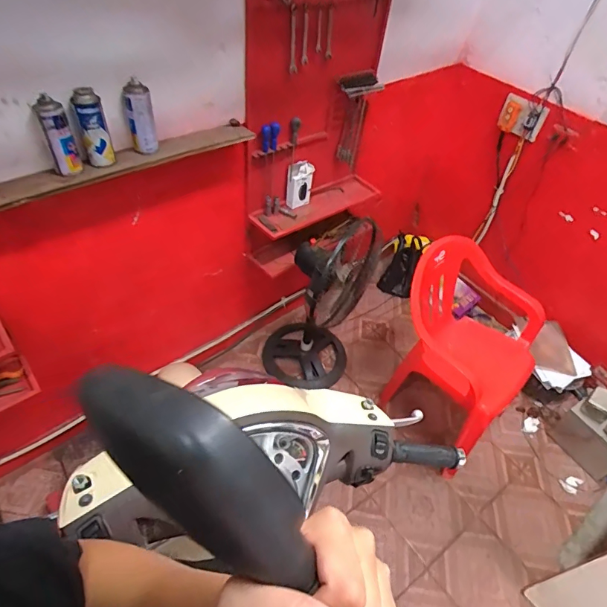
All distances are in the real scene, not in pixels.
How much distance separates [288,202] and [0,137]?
0.89 m

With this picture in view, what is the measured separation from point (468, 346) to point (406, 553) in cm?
75.8

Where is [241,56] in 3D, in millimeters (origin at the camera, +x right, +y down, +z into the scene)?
(-173, -690, 1189)

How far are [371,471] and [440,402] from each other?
1.23 m

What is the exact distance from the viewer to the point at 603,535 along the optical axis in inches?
59.32

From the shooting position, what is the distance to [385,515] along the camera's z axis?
5.136ft

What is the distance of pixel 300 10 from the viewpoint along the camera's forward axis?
116.7 centimetres

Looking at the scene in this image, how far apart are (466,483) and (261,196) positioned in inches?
52.51

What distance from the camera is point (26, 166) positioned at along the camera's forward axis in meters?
0.97

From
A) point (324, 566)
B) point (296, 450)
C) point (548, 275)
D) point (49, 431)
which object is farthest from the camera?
point (548, 275)

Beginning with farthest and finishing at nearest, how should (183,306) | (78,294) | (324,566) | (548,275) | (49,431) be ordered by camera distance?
(548,275) > (183,306) > (49,431) > (78,294) > (324,566)

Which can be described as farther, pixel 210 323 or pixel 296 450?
pixel 210 323

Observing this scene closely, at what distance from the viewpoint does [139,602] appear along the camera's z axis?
0.30 metres

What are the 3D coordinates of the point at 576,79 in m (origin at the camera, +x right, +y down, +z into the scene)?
(0.978, -0.800, 1.526)

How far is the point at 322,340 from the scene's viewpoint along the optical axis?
194.9cm

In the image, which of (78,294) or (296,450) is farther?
(78,294)

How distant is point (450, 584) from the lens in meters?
1.41

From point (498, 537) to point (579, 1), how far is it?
73.05 inches

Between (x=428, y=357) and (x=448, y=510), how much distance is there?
0.56m

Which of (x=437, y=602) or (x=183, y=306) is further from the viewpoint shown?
(x=183, y=306)

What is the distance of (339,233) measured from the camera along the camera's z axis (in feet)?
5.67

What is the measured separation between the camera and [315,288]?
1339 millimetres

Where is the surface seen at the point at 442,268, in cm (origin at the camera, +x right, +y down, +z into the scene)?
(48.6, -12.1, 149.4)
